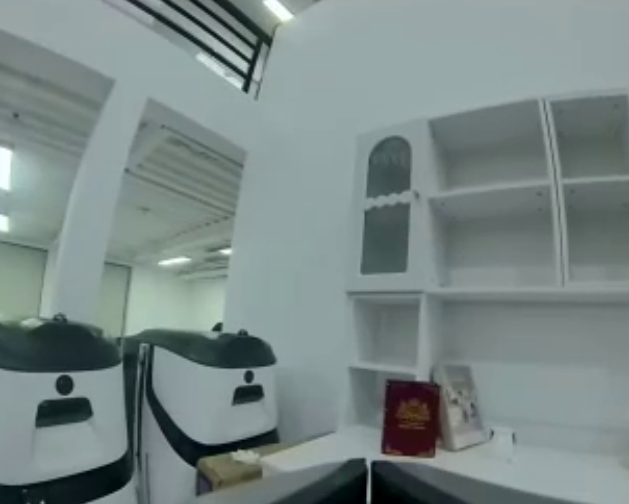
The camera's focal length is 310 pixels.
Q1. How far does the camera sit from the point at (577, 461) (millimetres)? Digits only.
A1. 602

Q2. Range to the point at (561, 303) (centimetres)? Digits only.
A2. 85.7

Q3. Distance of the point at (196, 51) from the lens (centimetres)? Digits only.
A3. 236.7

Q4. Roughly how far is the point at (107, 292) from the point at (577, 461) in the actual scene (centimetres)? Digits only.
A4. 719.9

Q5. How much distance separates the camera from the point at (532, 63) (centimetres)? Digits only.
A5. 110.1

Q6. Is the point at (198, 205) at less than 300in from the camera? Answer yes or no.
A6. Yes.

